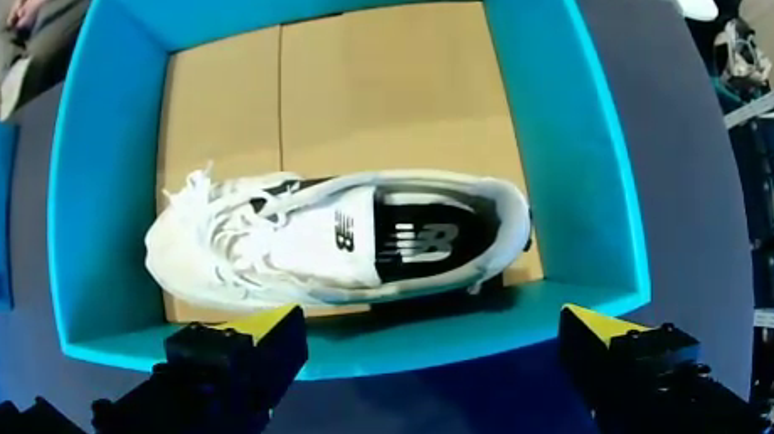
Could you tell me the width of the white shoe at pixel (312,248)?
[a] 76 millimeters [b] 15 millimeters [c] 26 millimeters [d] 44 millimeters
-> a
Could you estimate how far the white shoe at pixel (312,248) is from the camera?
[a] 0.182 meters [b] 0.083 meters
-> a
